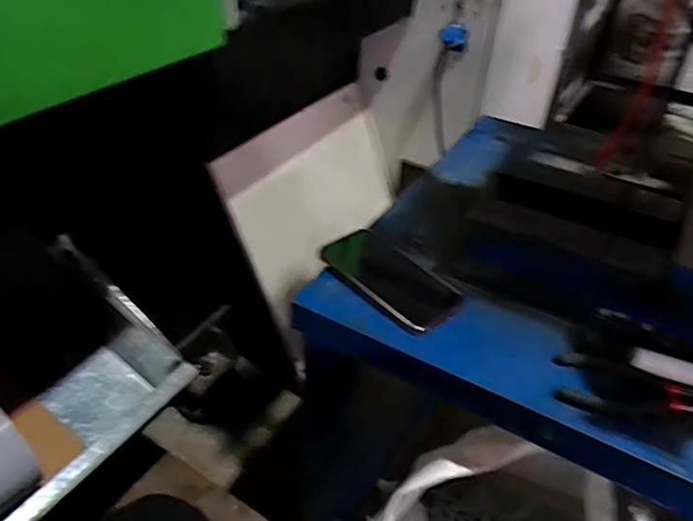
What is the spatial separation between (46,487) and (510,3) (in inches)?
47.43

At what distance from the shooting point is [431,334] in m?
0.546

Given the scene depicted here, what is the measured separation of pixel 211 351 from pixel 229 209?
14.35 inches

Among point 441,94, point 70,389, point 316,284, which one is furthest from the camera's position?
point 441,94

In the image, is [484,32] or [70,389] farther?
[484,32]

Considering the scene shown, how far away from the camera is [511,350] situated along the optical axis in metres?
0.547

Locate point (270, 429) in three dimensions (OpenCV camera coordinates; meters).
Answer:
(-0.174, 0.386, 1.268)

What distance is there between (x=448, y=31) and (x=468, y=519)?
0.969 meters

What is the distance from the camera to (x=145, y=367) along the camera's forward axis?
978 millimetres

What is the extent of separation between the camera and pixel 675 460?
1.525ft

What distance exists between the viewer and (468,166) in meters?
0.826

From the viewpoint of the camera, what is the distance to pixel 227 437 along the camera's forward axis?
1267mm

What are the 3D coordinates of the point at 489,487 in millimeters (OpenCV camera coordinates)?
(224, 354, 872)

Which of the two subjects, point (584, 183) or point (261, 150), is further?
point (261, 150)

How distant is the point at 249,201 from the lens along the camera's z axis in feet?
3.680

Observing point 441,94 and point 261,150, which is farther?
point 441,94

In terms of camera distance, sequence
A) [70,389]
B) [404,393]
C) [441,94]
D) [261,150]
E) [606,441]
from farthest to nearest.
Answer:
[441,94], [261,150], [70,389], [404,393], [606,441]

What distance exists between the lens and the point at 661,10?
83.97 inches

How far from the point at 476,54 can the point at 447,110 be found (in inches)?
5.31

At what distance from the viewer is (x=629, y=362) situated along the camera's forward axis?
1.734 feet

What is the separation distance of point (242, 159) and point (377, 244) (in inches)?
21.32

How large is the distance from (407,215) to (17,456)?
0.595 metres

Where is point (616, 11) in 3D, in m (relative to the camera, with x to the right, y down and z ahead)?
(1.060, -0.974, 2.201)
